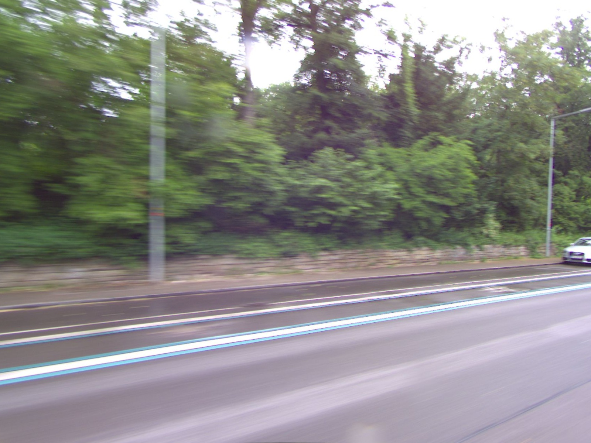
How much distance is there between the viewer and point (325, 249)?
46.8 ft

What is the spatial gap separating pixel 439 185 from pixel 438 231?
2.75m

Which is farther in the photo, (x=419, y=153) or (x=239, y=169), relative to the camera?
(x=419, y=153)

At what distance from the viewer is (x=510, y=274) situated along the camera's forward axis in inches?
533

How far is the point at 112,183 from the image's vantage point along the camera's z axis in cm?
957

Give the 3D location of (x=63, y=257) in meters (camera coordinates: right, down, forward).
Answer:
(-6.17, 0.92, 9.52)

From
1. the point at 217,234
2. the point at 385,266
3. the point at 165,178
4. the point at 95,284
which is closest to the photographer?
the point at 95,284

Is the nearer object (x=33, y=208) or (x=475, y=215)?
(x=33, y=208)

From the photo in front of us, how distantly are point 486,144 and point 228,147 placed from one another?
14484mm

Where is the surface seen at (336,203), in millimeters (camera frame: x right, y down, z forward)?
(1526, -660, 13675)

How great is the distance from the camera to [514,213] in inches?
921

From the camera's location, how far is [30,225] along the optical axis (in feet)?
33.5

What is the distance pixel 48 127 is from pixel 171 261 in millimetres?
5278

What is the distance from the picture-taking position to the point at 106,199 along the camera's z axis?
966 cm

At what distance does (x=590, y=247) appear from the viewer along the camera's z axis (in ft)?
60.6

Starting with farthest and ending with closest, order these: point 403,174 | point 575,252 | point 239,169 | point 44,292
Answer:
point 575,252 > point 403,174 > point 239,169 > point 44,292

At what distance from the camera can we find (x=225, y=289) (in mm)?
9650

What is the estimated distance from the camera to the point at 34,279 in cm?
917

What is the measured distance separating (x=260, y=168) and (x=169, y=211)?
303 cm

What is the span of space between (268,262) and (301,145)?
833 centimetres

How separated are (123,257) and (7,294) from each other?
109 inches

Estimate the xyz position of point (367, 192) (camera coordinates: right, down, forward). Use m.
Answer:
(2.69, -1.02, 13.66)

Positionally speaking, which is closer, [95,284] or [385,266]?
[95,284]
